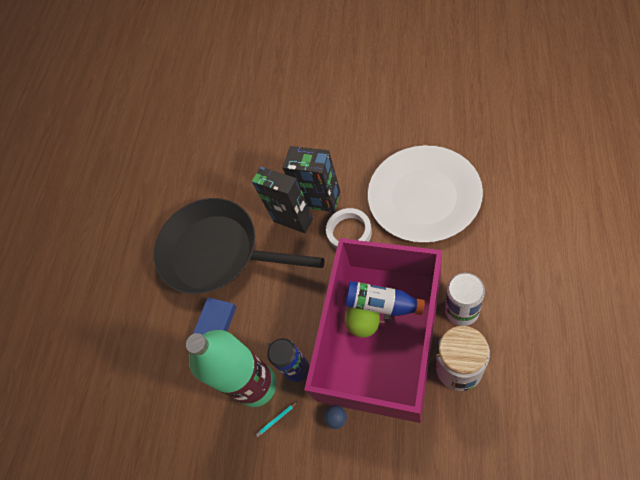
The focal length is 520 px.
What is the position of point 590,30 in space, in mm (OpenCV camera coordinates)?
(673, -521, 1304)

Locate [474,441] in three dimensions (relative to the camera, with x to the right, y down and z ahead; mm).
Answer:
(277, 362, 941)

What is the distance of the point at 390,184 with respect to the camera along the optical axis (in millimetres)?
1202

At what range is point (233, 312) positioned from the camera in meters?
1.132

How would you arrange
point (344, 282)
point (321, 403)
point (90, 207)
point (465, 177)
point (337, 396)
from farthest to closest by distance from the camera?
1. point (90, 207)
2. point (465, 177)
3. point (344, 282)
4. point (321, 403)
5. point (337, 396)

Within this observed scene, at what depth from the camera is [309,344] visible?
107.6 cm

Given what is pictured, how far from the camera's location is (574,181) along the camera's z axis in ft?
3.709

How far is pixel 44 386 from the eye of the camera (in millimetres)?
1142

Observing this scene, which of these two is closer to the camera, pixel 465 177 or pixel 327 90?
pixel 465 177

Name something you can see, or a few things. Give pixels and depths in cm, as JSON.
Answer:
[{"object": "box", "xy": [283, 199], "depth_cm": 107.4}]

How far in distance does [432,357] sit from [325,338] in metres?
0.216

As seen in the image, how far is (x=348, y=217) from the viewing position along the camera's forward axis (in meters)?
1.189

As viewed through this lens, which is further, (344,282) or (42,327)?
(42,327)

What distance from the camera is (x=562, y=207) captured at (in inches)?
43.66

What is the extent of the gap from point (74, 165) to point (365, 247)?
87.4cm

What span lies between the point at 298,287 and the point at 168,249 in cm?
32.9

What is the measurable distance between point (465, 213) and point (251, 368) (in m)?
0.560

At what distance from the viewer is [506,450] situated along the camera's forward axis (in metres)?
0.925
